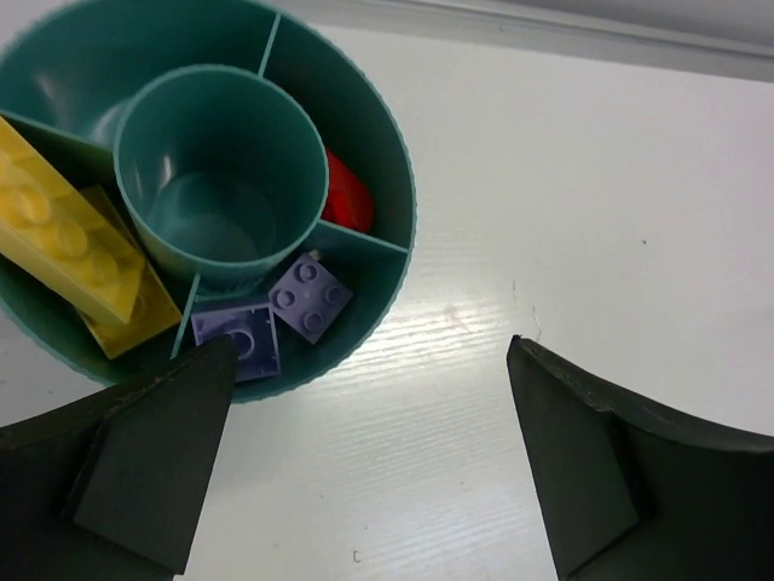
- Say whether the purple lego at x=307, y=297 is less than 50 millimetres from the pincer tips. True or false?
- False
- I need to line up with the yellow lego at x=55, y=235. How far sideways?
- 101 millimetres to the left
- How far past the fingertips, in the pointing direction, is the yellow lego at x=55, y=235?
- 29 millimetres
- Is the teal bowl at x=74, y=73 positioned less than 100 millimetres from the arm's fingertips? True or false?
- False
